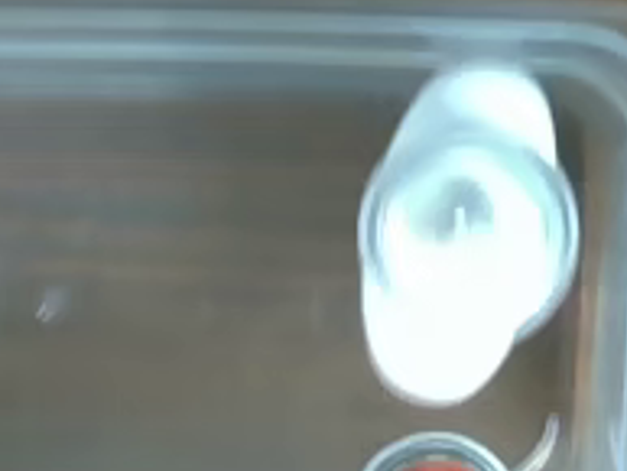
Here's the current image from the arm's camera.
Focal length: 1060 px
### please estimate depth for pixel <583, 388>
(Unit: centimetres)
28.2 cm

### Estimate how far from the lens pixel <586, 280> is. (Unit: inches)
11.0 in

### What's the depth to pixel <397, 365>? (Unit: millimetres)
188 mm

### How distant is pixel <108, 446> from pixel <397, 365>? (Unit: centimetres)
14.4 cm

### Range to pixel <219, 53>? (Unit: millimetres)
293 mm

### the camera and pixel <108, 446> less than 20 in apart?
yep

